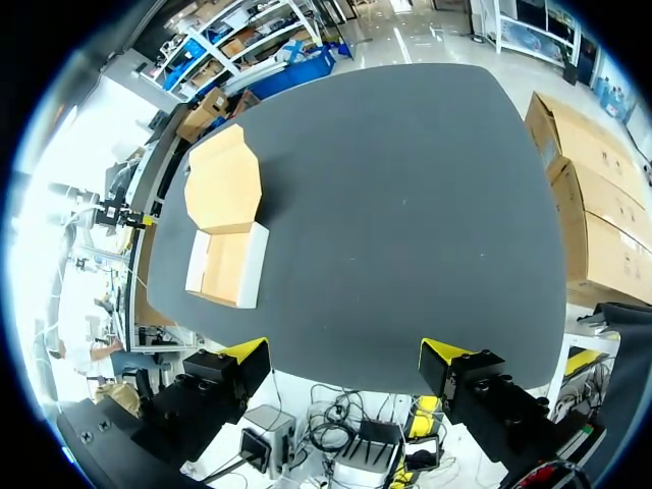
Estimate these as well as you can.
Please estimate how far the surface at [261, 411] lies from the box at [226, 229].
1.060 m
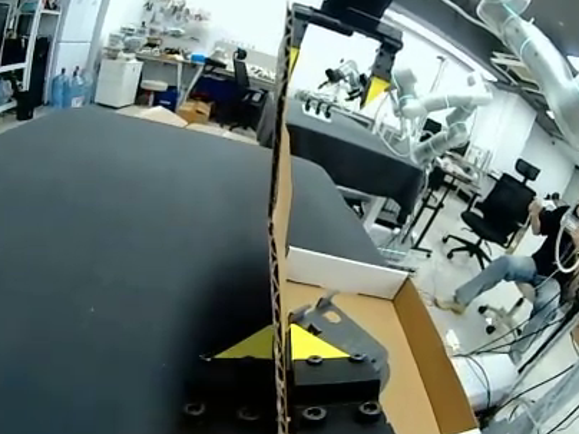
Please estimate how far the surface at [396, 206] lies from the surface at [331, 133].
0.722 m
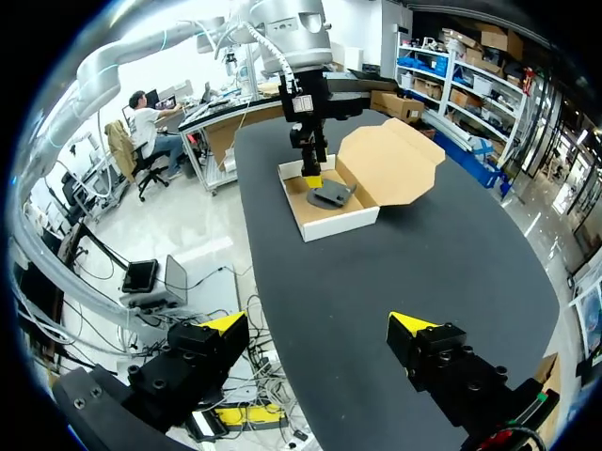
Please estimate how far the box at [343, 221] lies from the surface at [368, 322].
0.171 m
